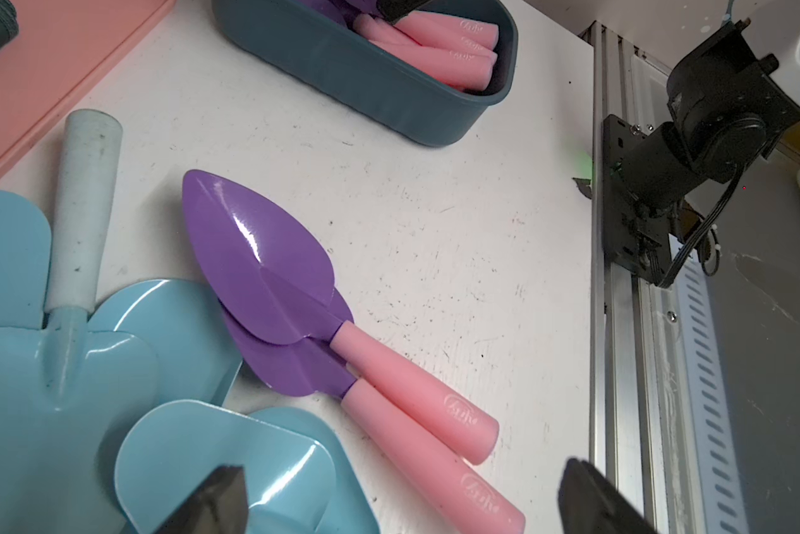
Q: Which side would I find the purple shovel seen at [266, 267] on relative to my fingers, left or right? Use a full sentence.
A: Relative to the gripper, the purple shovel seen at [266, 267] is on the left.
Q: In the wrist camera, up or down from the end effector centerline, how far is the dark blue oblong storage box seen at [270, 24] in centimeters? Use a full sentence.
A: In the gripper frame, the vertical correction needed to align with the dark blue oblong storage box is 7.8cm up.
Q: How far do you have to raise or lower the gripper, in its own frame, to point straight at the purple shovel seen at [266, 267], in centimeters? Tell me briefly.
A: It's 3.1cm down in the gripper's frame.
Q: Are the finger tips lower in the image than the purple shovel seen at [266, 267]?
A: Yes.
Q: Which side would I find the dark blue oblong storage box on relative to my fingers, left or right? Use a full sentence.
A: The dark blue oblong storage box lies to the gripper's left.
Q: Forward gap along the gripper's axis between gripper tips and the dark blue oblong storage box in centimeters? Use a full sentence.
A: Along the gripper's pointing direction, the dark blue oblong storage box lies ahead of the fingertips by 26.3cm.
